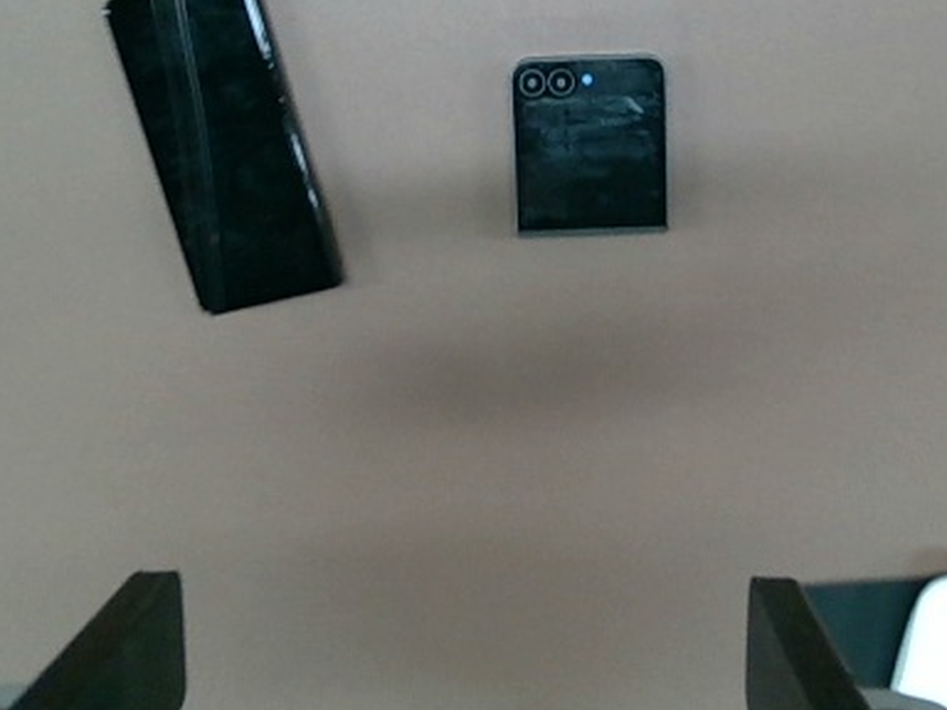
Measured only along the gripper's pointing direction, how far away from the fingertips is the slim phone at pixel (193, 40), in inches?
Around 11.3 in

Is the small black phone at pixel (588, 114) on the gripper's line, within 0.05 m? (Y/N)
N

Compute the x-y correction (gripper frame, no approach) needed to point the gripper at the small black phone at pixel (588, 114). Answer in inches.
1.5 in right and 3.7 in up

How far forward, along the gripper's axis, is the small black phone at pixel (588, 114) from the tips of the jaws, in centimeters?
Around 29.0 cm

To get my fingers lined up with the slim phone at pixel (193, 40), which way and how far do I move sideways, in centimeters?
14.4 cm left

